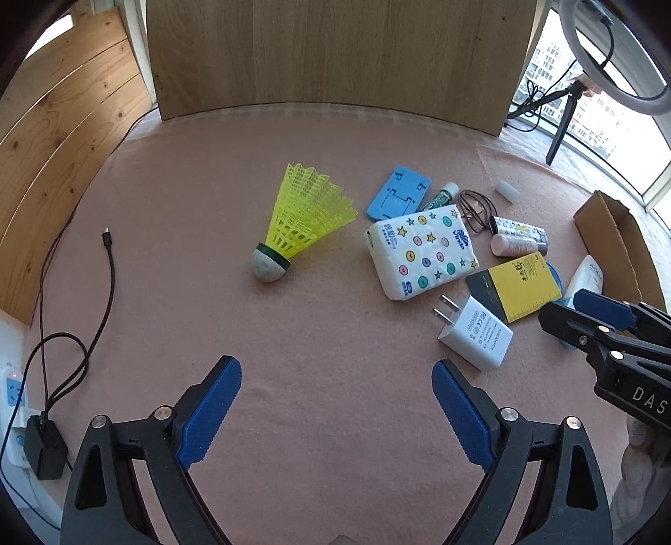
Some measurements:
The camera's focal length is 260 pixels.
[INFO] sensor-to-shuttlecock located at <300, 229> distance: 16.9 centimeters
[INFO] the pink mat located at <336, 336> depth value: 17.2 centimeters
[INFO] lens-to-spot at pixel <454, 134> distance: 29.2 centimeters
[INFO] depth reading for the spot at pixel <356, 105>: 30.3 centimeters
[INFO] d_depth(the spot at pixel <536, 167>, the spot at pixel <421, 256>): 12.1 centimeters
